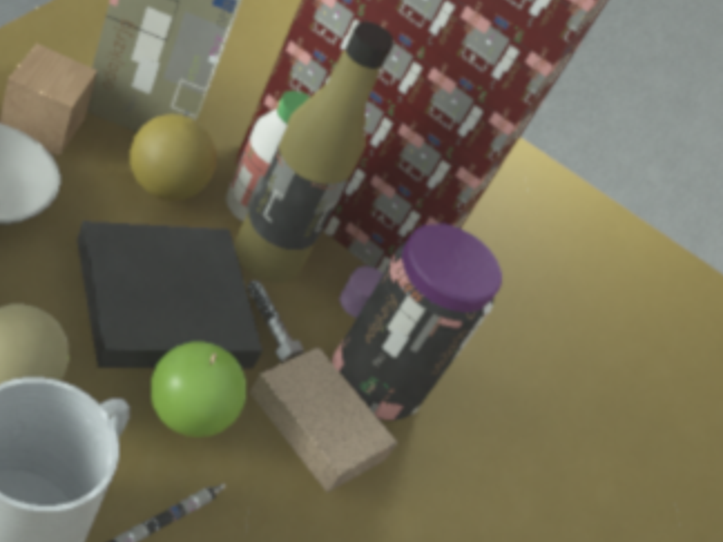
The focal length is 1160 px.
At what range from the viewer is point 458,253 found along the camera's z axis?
823 mm

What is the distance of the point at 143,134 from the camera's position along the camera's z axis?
92.3 centimetres

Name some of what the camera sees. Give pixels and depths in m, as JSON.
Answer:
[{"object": "jar", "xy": [418, 320], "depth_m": 0.810}, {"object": "bolt", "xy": [275, 324], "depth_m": 0.897}, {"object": "bottle", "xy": [313, 161], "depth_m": 0.855}, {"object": "box", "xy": [164, 293], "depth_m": 0.862}]

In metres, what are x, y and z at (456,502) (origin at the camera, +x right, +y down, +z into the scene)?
(0.069, 0.172, 0.868)

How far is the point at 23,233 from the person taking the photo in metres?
0.879

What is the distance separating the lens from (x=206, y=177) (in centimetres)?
93.6

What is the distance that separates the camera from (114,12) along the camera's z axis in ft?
3.028

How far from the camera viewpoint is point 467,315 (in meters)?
0.810

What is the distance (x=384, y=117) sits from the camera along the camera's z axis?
918mm

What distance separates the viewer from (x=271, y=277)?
0.942m
